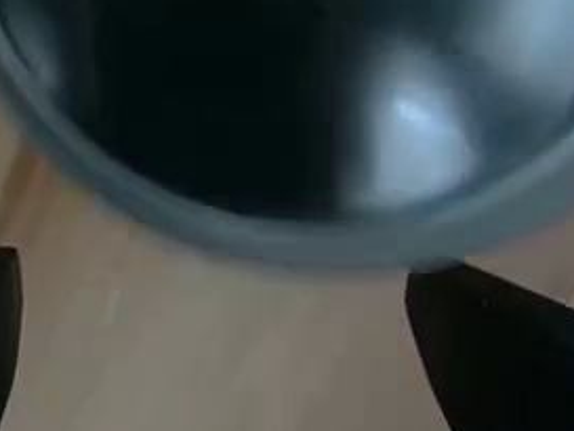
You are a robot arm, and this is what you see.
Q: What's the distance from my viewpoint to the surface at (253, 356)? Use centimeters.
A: about 18.1 centimeters
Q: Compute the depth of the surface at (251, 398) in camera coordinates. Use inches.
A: about 7.3 inches
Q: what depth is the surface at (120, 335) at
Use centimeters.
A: about 17.2 centimeters
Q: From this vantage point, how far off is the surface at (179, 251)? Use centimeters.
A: about 16.8 centimeters
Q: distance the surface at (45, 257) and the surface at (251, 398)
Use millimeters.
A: about 66 millimeters
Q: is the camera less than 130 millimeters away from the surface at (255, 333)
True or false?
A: false
